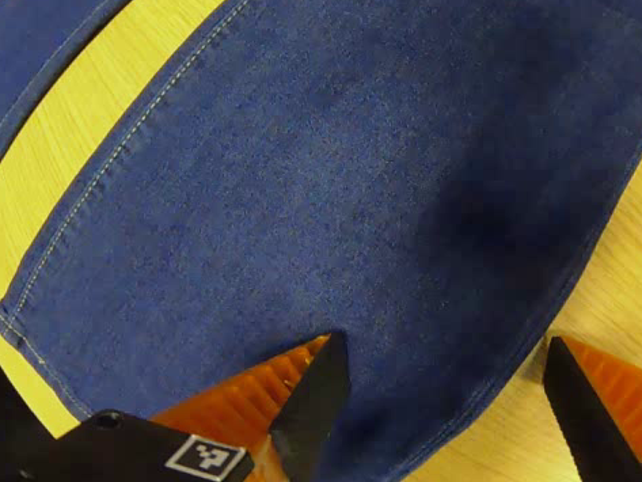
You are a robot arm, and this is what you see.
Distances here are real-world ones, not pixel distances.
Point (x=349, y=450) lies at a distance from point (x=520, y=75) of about 17.0 centimetres.
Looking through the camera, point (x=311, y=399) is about 11.8 centimetres away.
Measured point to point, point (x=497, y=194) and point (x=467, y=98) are 4.1 centimetres apart.
